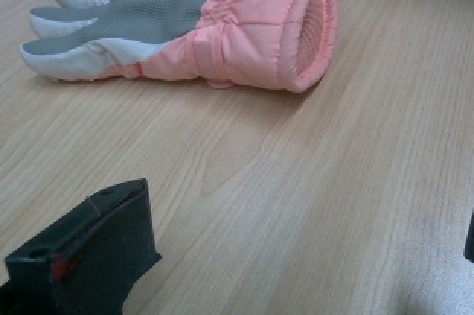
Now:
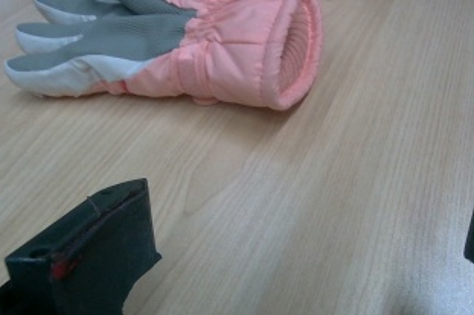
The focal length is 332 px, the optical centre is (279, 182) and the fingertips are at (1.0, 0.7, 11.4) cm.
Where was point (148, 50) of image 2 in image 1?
[164, 32]
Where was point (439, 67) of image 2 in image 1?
[455, 50]
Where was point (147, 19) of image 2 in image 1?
[162, 1]
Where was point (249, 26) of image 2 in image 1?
[266, 7]
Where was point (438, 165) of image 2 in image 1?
[455, 146]
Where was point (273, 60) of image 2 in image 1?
[291, 40]
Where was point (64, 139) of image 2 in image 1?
[81, 122]
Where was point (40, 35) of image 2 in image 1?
[54, 19]
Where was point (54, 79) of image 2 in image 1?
[69, 63]
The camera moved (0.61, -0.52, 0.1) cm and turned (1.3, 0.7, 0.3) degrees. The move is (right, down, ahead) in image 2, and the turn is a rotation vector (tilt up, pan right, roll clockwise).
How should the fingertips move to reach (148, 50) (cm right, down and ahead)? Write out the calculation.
In image 1: (164, 32)
Lens distortion: small
Without the rotation = (164, 32) rotated by (-1.3, -0.7, -0.3) degrees = (160, 41)
Parallax in x = 160 - 148 = 12 px
Pixels from centre = 160 - 279 = -119 px
Depth = (focal length * move right - pixels from centre * move ahead) / parallax = (332 * 0.61 - (-119) * 0.1) / 12 = (202.52 - (-11.9)) / 12 = 214.42 / 12 = 17.9 cm
Right of the camera = (x - centre x) * depth / focal length = (148 - 279) * 17.9 / 332 = -7.1 cm
Down from the camera = (y - centre y) * depth / focal length = (50 - 182) * 17.9 / 332 = -7.1 cm
Offset = (right, down, depth) - fingertips = (-7.1, -7.1, 17.9) - (1.0, 0.7, 11.4) = (-8.1, -7.8, 6.5) cm
Between the fingers? no
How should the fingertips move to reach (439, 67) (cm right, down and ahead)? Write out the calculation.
In image 1: (455, 50)
Lens distortion: small
Without the rotation = (455, 50) rotated by (-1.3, -0.7, -0.3) degrees = (448, 59)
Parallax in x = 448 - 439 = 9 px, too small to triangulate
Depth by eye ≈ 19.6 cm
Right of the camera ≈ 9.6 cm
Down from the camera ≈ -6.9 cm
Offset = (right, down, depth) - fingertips = (9.6, -6.9, 19.6) - (1.0, 0.7, 11.4) = (8.6, -7.6, 8.2) cm
Between the fingers? no
